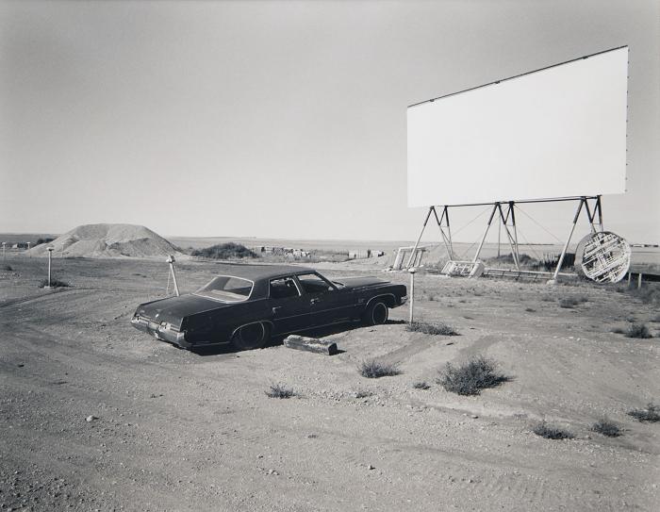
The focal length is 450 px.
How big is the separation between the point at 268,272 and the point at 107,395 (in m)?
3.52

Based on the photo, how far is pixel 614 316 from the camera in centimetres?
1205

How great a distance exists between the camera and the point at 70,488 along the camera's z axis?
11.0 feet

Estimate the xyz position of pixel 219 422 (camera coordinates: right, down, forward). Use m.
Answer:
(-1.14, 1.72, 4.61)

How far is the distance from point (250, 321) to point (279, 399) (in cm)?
231

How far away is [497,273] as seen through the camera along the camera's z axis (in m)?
23.8

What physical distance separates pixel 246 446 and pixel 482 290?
50.9ft

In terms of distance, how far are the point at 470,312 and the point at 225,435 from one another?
30.5 feet

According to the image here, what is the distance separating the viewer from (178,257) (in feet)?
134

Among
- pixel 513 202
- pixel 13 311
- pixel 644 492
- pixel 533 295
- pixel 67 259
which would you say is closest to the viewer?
pixel 644 492

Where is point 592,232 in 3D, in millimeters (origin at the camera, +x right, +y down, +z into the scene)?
(11284, -1013, 19219)

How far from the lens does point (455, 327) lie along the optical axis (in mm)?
9617

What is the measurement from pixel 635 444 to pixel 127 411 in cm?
512

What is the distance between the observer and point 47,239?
5556 centimetres

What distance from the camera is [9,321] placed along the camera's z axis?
9.79 metres

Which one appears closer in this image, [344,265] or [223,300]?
[223,300]

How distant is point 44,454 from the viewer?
152 inches

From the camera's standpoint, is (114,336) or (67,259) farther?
(67,259)

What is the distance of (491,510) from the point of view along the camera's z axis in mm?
3104

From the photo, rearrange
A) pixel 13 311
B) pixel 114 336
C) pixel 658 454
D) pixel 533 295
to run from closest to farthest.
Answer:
1. pixel 658 454
2. pixel 114 336
3. pixel 13 311
4. pixel 533 295

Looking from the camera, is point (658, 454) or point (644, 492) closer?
point (644, 492)

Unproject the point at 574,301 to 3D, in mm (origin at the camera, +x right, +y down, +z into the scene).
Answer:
(7758, 1435, 14180)

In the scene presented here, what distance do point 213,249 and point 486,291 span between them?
104 feet
